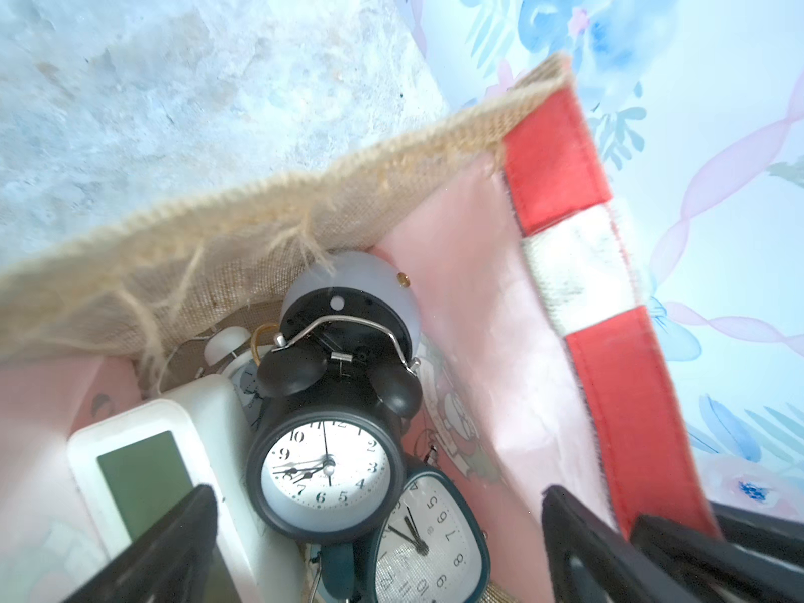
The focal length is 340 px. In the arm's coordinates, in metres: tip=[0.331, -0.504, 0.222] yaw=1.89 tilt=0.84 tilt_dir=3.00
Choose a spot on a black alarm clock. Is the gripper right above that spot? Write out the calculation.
Black alarm clock: at (338, 384)
Going straight down, the gripper lands at: (308, 454)
Error right in the image ≈ 0.011 m
Error up in the image ≈ 0.033 m
Image right, in the arm's axes = (cos(yaw), sin(yaw)) = (cos(1.89), sin(1.89)) = (-0.314, 0.949)
Image up, in the arm's axes = (-sin(yaw), cos(yaw)) = (-0.949, -0.314)
Move = error right × image right + error up × image up = 0.011 × (-0.314, 0.949) + 0.033 × (-0.949, -0.314) = (-0.035, 0.000) m
Target = tip + move = (0.331, -0.504) + (-0.035, 0.000) = (0.296, -0.504) m
Length of the move = √((-0.035)² + 0.000²) = 0.035 m
Lined up (within 0.02 m)? 0.035 ≥ 0.02, so no
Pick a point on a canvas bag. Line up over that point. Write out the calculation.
Canvas bag: at (479, 199)
Going straight down, the gripper lands at: (308, 454)
Error right in the image ≈ 0.044 m
Error up in the image ≈ 0.100 m
Image right, in the arm's axes = (cos(yaw), sin(yaw)) = (cos(1.89), sin(1.89)) = (-0.314, 0.949)
Image up, in the arm's axes = (-sin(yaw), cos(yaw)) = (-0.949, -0.314)
Move = error right × image right + error up × image up = 0.044 × (-0.314, 0.949) + 0.100 × (-0.949, -0.314) = (-0.109, 0.010) m
Target = tip + move = (0.331, -0.504) + (-0.109, 0.010) = (0.222, -0.494) m
Length of the move = √((-0.109)² + 0.010²) = 0.109 m
Lined up already (within 0.02 m)? 0.109 ≥ 0.02, so no
